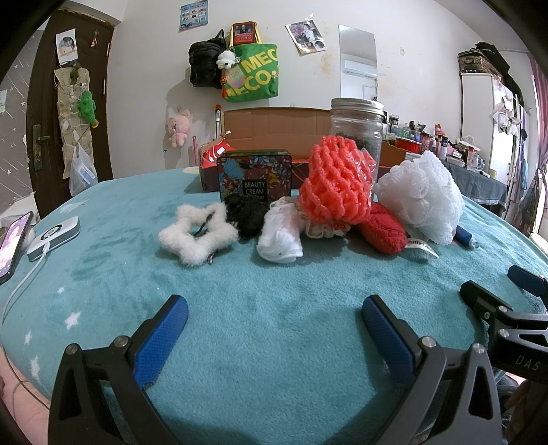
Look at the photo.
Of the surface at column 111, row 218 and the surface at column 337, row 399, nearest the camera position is the surface at column 337, row 399.
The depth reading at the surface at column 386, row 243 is 144 mm.
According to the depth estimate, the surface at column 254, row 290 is 124 mm from the camera.
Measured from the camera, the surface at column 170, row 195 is 289 mm away.
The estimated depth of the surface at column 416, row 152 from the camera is 959 mm.
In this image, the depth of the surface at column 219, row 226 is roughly 158 mm.
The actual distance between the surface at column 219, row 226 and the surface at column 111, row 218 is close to 194 mm.
